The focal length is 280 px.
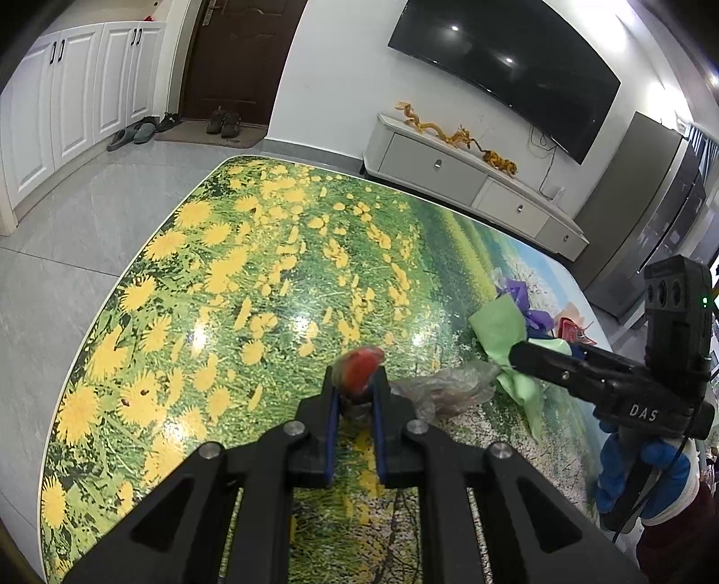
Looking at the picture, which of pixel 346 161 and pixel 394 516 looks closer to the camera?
pixel 394 516

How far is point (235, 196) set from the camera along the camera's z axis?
0.224 meters

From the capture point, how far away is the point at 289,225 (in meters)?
0.216

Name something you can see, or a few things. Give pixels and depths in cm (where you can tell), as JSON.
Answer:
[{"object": "red-and-clear wrapper", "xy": [360, 370]}, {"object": "flower-printed table", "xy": [189, 287], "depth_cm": 14.8}, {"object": "crumpled clear plastic bag", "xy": [449, 387]}]

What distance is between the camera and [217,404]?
112 millimetres

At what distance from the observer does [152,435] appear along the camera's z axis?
3.50 inches

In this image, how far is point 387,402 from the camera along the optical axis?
9.1 centimetres

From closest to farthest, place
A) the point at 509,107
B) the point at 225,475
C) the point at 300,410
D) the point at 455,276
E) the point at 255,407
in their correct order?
the point at 225,475 → the point at 300,410 → the point at 255,407 → the point at 455,276 → the point at 509,107

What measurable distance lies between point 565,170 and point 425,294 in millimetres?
2206

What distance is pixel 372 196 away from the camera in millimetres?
298

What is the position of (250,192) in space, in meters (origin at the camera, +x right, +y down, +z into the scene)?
(-0.101, -0.105, 0.235)

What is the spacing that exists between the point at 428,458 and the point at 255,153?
1.726 meters

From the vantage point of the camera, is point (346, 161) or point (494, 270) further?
point (346, 161)

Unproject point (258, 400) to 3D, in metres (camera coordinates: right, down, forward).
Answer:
(-0.046, 0.047, 0.121)

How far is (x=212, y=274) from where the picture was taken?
0.525 feet

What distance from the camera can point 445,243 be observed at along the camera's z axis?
0.282 metres

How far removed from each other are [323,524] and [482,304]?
212mm

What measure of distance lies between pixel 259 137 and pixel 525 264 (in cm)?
186.6
